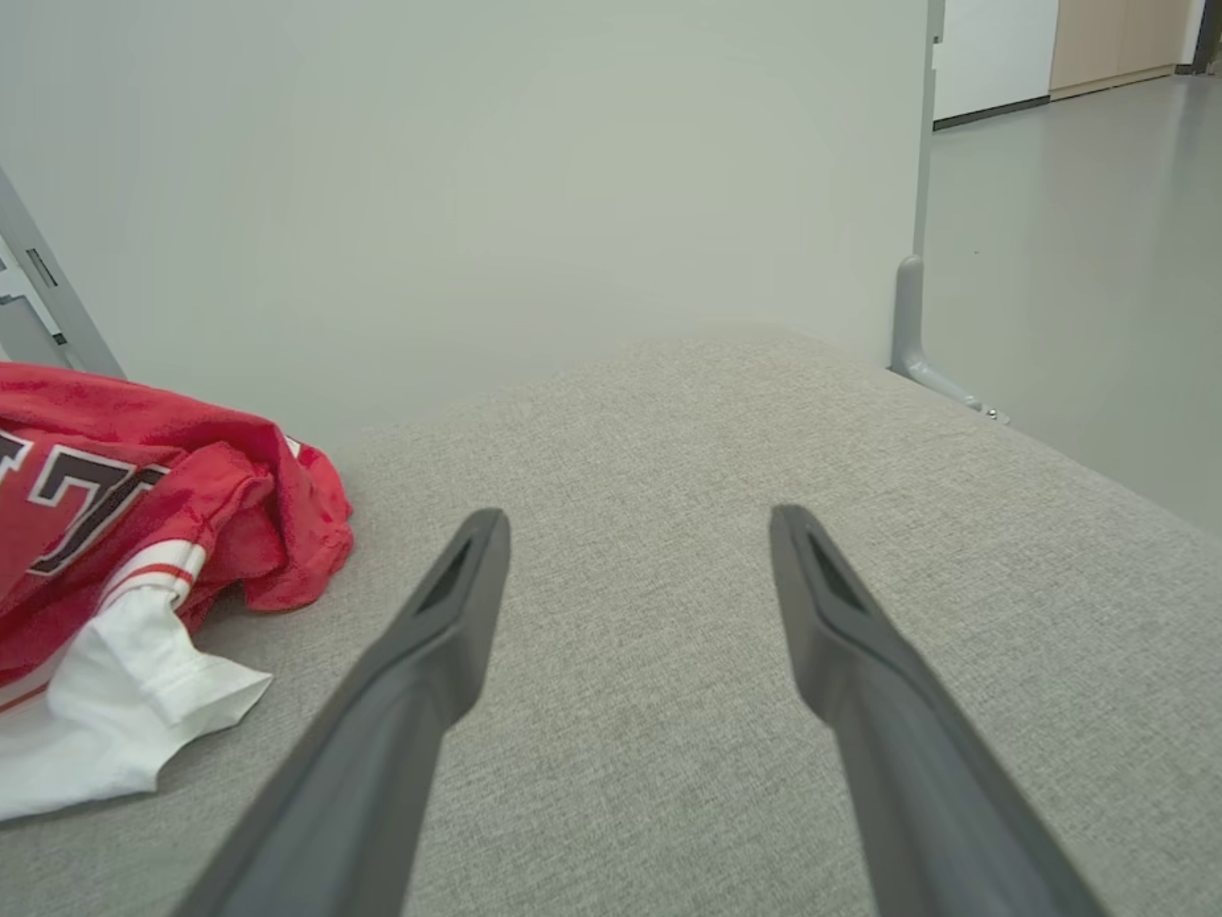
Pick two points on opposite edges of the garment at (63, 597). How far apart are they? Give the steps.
Physical span ≈ 14.8 cm
Edges: (44, 368), (80, 801)
Span in pixels = √((80 − 44)² + (801 − 368)²) = 434 px
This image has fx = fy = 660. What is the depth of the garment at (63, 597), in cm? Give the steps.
Depth = focal length × physical span ÷ span in pixels = 660 × 14.8 ÷ 434 = 22.5 cm
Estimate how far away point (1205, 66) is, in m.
3.230
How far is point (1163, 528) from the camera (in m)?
0.242
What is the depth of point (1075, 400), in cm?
139.6
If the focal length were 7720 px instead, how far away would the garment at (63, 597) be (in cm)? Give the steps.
Depth = focal length × physical span ÷ span in pixels = 7720 × 14.8 ÷ 434 = 263.3 cm
